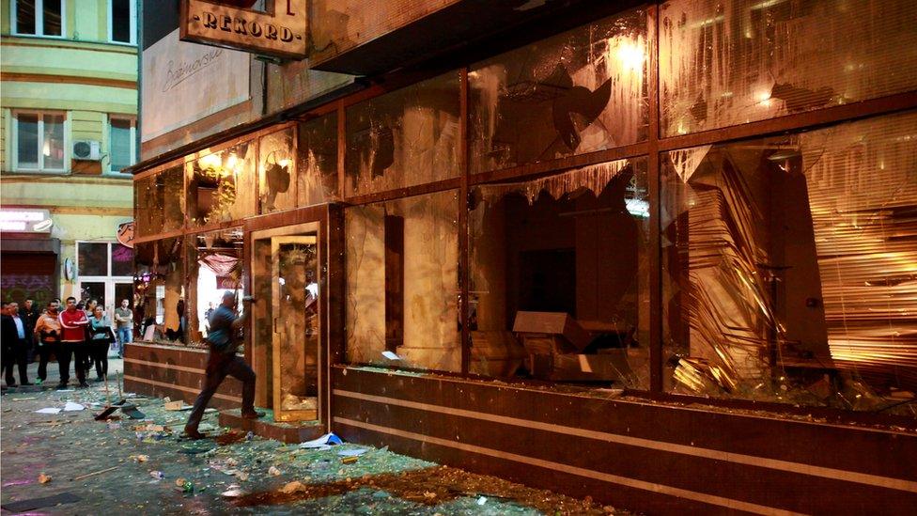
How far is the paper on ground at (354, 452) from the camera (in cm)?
861.7
